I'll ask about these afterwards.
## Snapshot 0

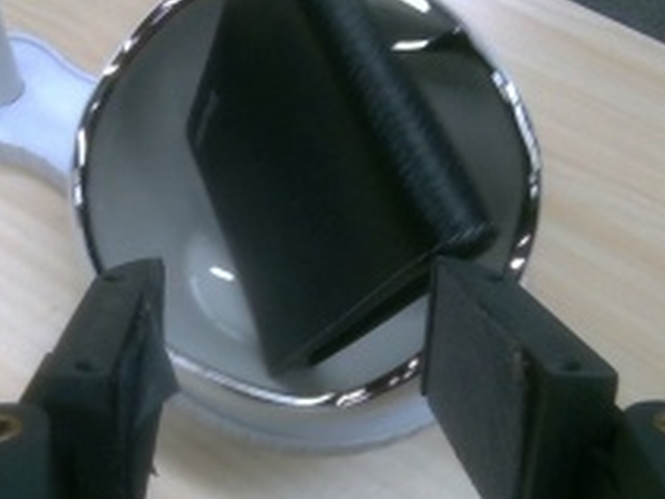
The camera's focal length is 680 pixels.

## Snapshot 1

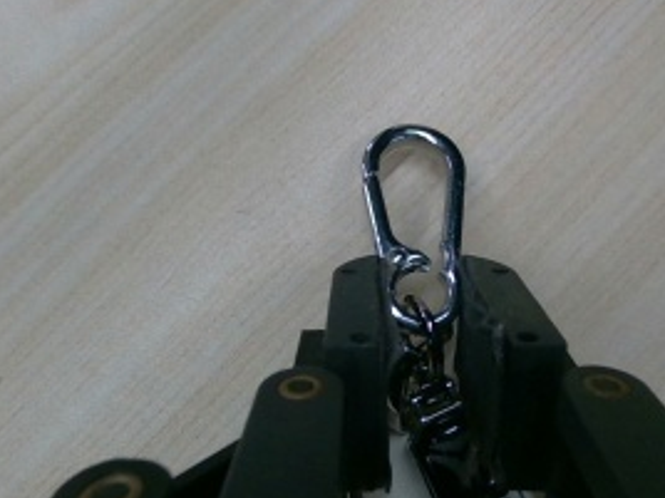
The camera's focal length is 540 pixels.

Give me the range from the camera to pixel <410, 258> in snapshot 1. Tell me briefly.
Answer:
Roughly 97 mm.
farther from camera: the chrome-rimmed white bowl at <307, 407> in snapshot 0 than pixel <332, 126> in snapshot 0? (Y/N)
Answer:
Y.
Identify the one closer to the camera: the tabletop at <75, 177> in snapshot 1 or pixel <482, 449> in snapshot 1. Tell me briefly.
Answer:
The closer one is pixel <482, 449> in snapshot 1.
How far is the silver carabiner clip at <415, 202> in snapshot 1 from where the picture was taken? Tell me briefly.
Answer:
The depth is 122 mm.
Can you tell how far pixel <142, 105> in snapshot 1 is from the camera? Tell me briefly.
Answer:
It's 132 mm away.
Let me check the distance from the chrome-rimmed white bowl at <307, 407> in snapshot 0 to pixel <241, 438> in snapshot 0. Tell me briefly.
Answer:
Somewhere around 61 mm.
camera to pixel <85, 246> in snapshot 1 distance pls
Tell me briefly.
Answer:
Estimated at 128 mm.
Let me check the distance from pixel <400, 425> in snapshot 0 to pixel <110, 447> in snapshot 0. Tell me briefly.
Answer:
It's about 176 mm.
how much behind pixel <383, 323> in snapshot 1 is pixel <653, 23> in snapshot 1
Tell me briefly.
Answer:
I'd say 37 mm.
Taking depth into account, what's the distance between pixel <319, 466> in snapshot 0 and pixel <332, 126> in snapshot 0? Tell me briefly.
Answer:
It's about 134 mm.
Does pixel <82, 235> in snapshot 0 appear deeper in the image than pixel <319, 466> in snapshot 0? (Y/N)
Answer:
N.
